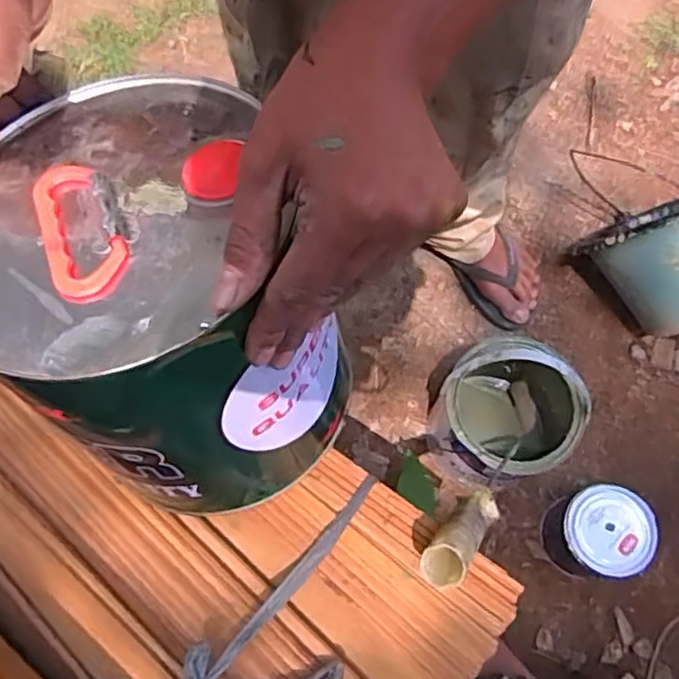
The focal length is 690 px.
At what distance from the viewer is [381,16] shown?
29.5 cm

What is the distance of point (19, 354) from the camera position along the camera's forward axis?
300mm

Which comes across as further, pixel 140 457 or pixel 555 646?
pixel 555 646

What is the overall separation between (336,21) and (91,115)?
161 mm

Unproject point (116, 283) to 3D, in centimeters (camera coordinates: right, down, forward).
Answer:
(-10.2, -2.6, 31.6)

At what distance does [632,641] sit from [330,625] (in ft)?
1.935

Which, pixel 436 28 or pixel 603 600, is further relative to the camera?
pixel 603 600

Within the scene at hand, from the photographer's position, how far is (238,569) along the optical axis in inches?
21.21

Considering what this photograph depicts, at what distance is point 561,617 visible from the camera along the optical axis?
0.917m

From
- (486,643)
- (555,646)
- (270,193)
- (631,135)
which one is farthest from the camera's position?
(631,135)

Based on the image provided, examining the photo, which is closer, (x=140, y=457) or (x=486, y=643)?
(x=140, y=457)

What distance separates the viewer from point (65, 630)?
0.484 m

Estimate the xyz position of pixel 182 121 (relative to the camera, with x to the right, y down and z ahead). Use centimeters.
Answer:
(-8.3, -11.6, 36.5)

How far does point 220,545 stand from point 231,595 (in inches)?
1.54

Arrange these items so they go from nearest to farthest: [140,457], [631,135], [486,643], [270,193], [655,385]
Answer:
[270,193] → [140,457] → [486,643] → [655,385] → [631,135]

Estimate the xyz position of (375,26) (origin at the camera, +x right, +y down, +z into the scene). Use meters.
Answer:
(0.015, -0.134, 0.294)

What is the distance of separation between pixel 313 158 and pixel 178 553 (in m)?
0.374

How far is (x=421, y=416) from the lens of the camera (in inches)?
39.90

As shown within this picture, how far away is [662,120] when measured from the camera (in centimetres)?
115.8

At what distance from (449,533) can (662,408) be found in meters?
0.693

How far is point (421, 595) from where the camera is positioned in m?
0.505

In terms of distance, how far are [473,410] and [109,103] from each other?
0.735 m

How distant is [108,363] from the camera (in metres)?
0.291
